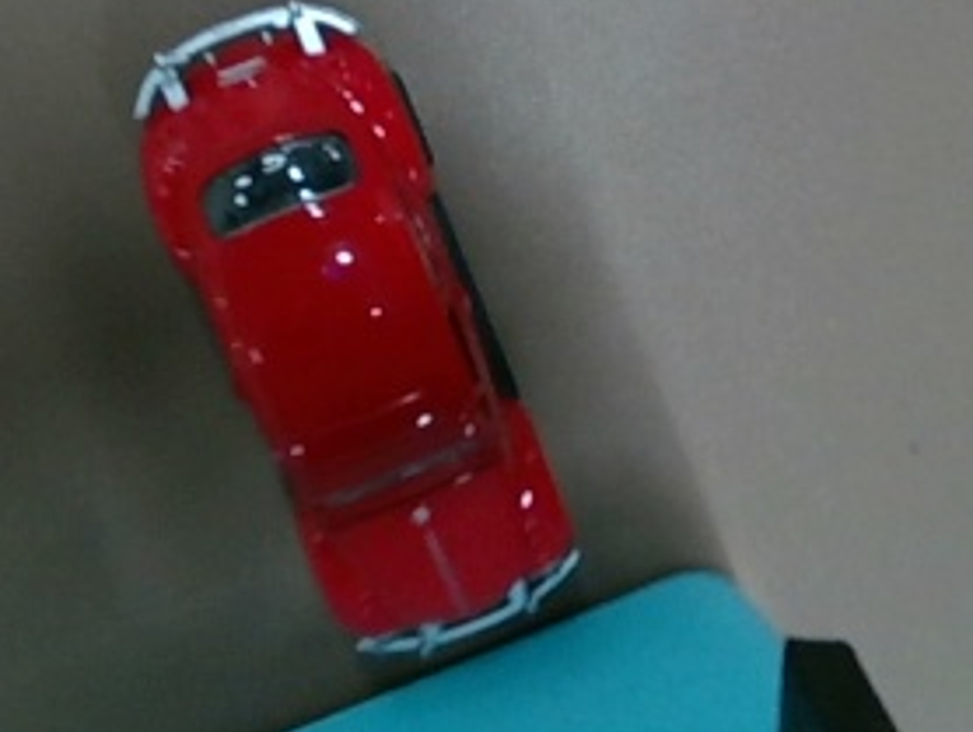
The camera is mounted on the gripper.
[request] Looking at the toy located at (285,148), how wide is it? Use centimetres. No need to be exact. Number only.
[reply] 4
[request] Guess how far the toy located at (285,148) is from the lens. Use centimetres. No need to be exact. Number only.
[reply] 21
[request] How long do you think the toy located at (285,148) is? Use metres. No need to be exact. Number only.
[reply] 0.11
